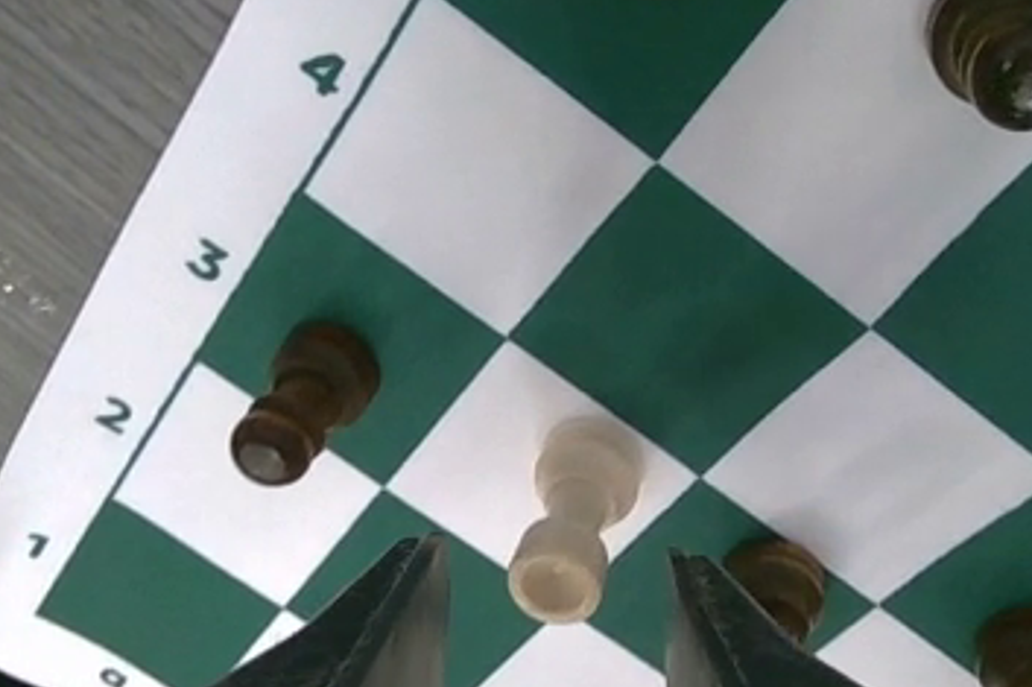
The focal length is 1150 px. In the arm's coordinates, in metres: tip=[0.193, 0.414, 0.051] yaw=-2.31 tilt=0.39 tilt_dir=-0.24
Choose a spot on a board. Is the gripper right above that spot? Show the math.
Board: at (706, 217)
Going straight down, the gripper lands at: (561, 544)
Offset right in the picture: about 0.015 m
Offset up in the picture: about 0.038 m
Picture right, in the arm's axes = (cos(yaw), sin(yaw)) = (cos(-2.31), sin(-2.31)) = (-0.674, -0.739)
Picture up, in the arm's axes = (-sin(yaw), cos(yaw)) = (0.739, -0.674)
Move = offset right * picture right + offset up * picture up = 0.015 * (-0.674, -0.739) + 0.038 * (0.739, -0.674) = (0.018, -0.037) m
Target = tip + move = (0.193, 0.414) + (0.018, -0.037) = (0.211, 0.377) m
Length of the move = sqrt(0.018^2 + (-0.037)^2) = 0.041 m
Lined up (within 0.02 m)? 0.041 >= 0.02, so no
